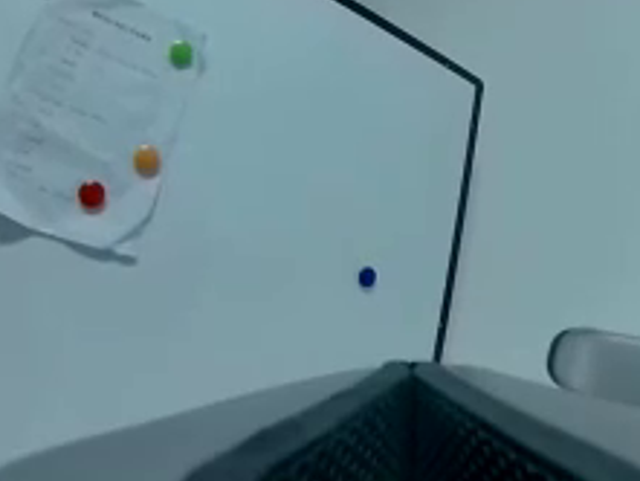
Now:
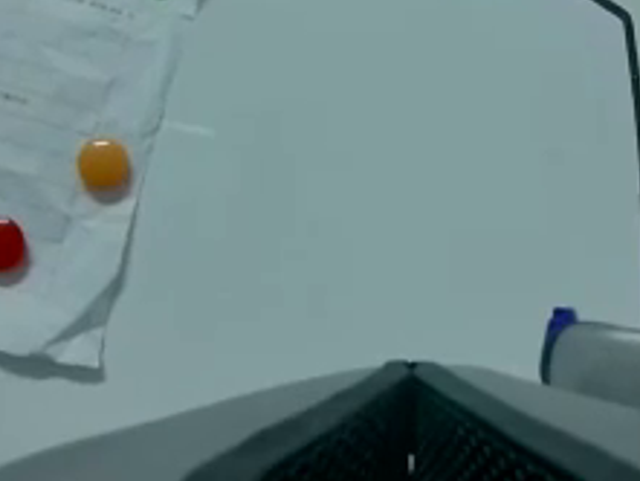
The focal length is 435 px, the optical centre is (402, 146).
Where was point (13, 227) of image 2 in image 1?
[98, 186]
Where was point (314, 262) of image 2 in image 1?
[245, 218]
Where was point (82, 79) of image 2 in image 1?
[136, 112]
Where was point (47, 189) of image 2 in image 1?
[117, 169]
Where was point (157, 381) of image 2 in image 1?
[162, 267]
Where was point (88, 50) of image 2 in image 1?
[139, 96]
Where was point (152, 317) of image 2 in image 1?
[163, 235]
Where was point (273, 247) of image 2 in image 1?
[225, 208]
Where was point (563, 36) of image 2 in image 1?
[421, 98]
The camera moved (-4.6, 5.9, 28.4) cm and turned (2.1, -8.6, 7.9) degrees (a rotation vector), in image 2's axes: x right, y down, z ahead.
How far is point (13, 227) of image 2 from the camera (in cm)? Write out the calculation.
Match in image 1: (98, 186)
Lens distortion: too large to triangulate
Depth ≈ 19.3 cm
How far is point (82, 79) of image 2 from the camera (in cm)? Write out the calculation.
Match in image 1: (136, 112)
Lens distortion: too large to triangulate
Depth ≈ 23.5 cm
